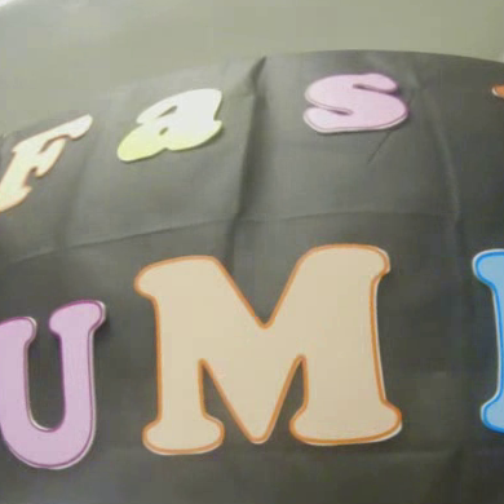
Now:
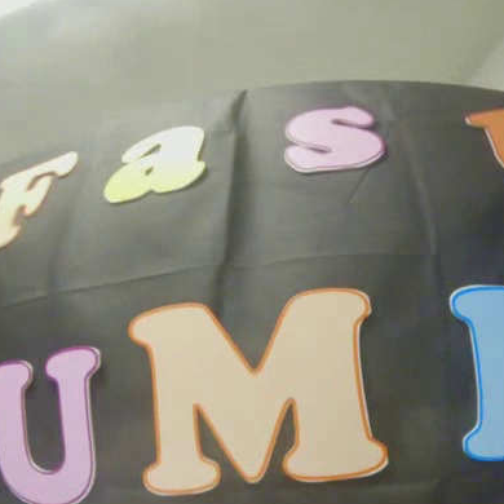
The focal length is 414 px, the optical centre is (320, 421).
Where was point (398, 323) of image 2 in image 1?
[418, 284]
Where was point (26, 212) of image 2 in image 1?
[38, 173]
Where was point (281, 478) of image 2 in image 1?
[288, 440]
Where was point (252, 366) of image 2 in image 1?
[262, 320]
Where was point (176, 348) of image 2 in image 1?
[183, 300]
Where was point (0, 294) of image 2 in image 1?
[8, 251]
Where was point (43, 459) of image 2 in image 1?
[43, 416]
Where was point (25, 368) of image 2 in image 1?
[29, 324]
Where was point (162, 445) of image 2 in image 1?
[164, 401]
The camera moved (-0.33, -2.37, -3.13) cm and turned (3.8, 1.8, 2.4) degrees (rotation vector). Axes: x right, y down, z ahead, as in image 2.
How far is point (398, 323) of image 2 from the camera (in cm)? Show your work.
In image 1: (418, 284)
Lens distortion: too large to triangulate
Estimated depth ≈ 58.3 cm
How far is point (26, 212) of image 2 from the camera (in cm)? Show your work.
In image 1: (38, 173)
Lens distortion: too large to triangulate
Estimated depth ≈ 63.5 cm
